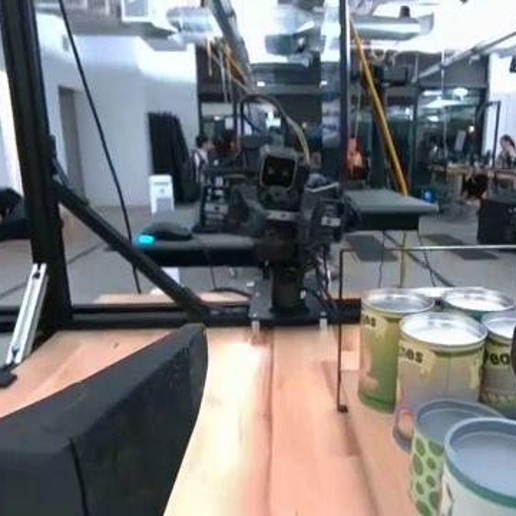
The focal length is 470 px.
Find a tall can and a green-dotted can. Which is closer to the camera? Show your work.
Tall can: at (475, 301), depth ≈ 43.0 cm
Green-dotted can: at (443, 413), depth ≈ 32.4 cm
Compare the depths: 32.4 < 43.0
Answer: green-dotted can
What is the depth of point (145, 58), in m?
4.858
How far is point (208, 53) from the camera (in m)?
4.847
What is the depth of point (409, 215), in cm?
110.4
